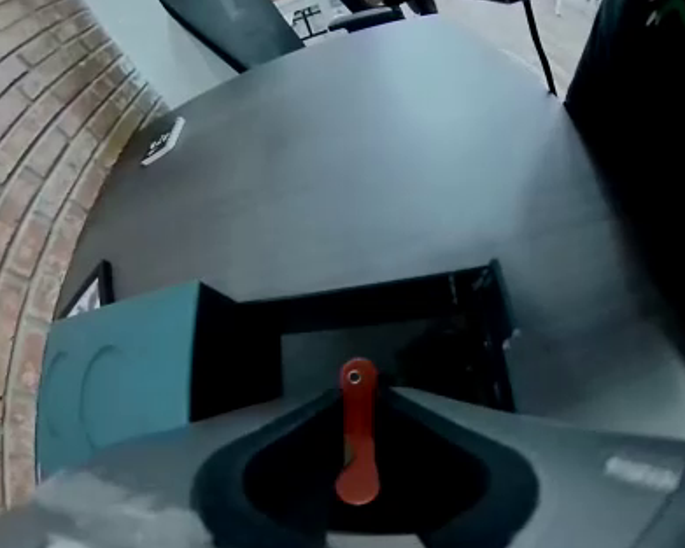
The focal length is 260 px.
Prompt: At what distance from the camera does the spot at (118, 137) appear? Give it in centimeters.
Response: 49.7 cm

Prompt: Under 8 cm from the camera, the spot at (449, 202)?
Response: no

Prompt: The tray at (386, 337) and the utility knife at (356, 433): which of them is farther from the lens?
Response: the tray

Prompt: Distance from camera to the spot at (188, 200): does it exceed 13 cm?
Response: yes

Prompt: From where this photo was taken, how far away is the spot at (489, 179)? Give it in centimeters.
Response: 20.4 cm

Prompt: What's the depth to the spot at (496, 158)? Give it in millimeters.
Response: 210 mm

